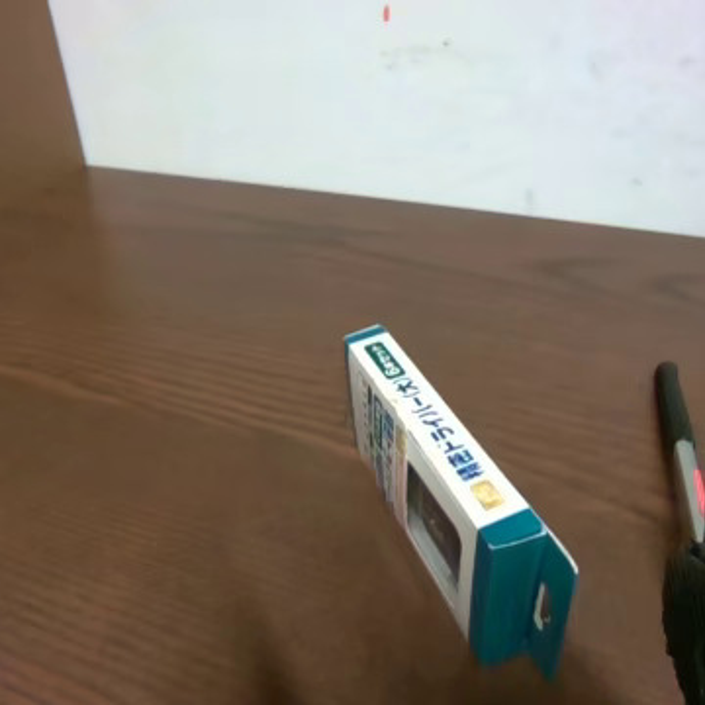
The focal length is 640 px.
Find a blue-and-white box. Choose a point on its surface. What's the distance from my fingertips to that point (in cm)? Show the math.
Where the fingertips would meet: pixel (342, 578), depth ≈ 9.5 cm
Blue-and-white box: pixel (453, 492), depth ≈ 22.2 cm
Forward = object depth - fingertip depth = 22.2 - 9.5 = 12.7 cm
Right of the fingertips ≈ 3.7 cm
Down from the fingertips ≈ 1.5 cm
Total distance = √(forward² + right² + down²) = √(12.7² + 3.7² + 1.5²) = 13.3 cm
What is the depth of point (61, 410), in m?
0.378
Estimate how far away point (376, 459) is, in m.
0.305
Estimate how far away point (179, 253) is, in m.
0.547
